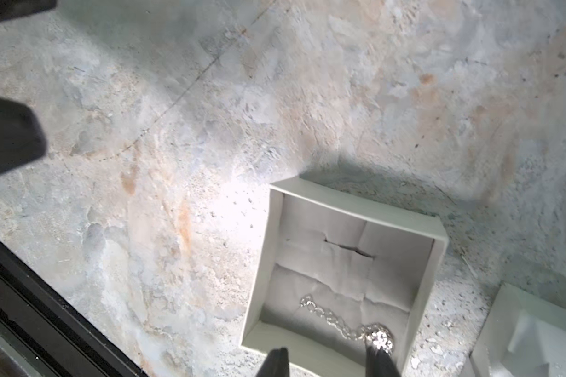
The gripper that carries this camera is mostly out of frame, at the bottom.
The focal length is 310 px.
**How far do I need to slide sideways to line up with the box at pixel (357, 252)? Tell me briefly.**
Something like 1.7 cm to the right.

**How far ahead of the fingertips is the box at pixel (357, 252), measured along the gripper's pointing direction? Tell me briefly.**
Roughly 6.2 cm.

